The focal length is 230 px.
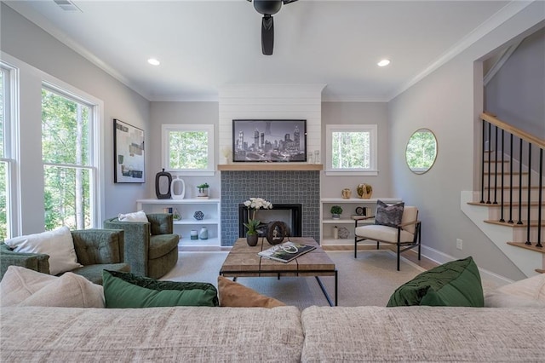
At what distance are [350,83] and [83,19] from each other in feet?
11.9

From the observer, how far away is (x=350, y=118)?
15.1ft

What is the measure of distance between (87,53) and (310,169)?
11.5 feet

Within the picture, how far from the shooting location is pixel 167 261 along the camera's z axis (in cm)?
292

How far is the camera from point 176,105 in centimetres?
456

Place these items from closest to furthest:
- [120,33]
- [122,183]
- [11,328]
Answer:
[11,328] → [120,33] → [122,183]

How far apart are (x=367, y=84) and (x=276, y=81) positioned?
1.61m

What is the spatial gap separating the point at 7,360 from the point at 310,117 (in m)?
4.09

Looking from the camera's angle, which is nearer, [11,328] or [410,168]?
[11,328]

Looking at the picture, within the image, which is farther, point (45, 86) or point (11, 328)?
point (45, 86)

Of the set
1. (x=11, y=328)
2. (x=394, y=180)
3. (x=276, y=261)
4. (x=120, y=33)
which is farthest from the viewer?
(x=394, y=180)

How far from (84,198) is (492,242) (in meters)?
4.93

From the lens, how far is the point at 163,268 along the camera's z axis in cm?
284

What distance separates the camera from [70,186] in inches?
110

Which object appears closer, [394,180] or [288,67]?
[288,67]

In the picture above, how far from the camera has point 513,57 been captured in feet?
10.3

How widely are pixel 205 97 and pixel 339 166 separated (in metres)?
2.99

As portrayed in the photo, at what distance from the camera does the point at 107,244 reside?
2.13 metres

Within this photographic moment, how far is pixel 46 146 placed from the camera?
2461mm

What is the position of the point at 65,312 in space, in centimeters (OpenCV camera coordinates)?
(-60, 38, 67)

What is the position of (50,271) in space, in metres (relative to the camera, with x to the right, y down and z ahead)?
(-1.79, 0.72, 1.85)

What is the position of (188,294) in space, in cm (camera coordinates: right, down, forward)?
(-29, 39, 79)

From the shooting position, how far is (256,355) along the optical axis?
0.56 metres
